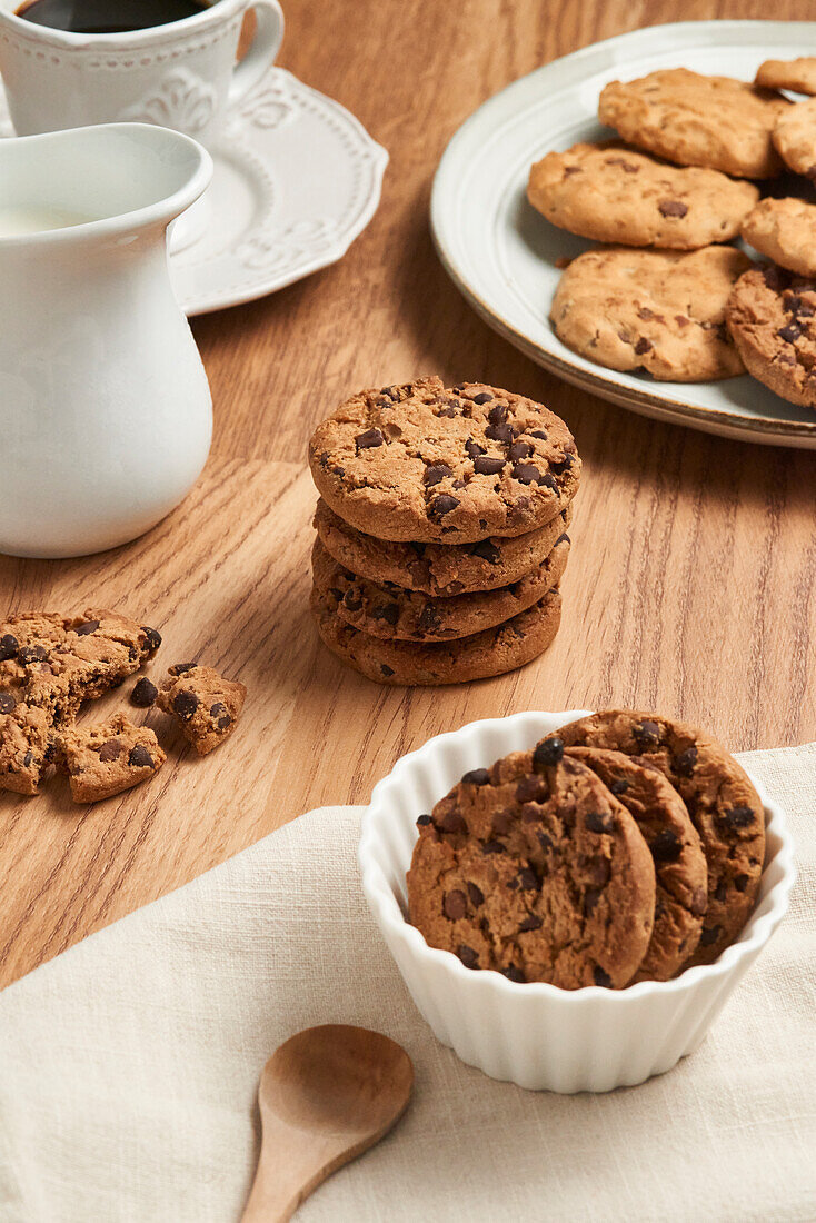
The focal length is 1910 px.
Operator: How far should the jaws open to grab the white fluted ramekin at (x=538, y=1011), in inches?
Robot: I'd say 3.5 in.
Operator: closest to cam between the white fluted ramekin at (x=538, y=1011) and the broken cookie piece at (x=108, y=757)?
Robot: The white fluted ramekin is closer.
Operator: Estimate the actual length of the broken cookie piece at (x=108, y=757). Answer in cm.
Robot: 2.7 cm or so.
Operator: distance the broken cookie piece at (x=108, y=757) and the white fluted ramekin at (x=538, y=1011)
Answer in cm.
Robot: About 15.9 cm apart.
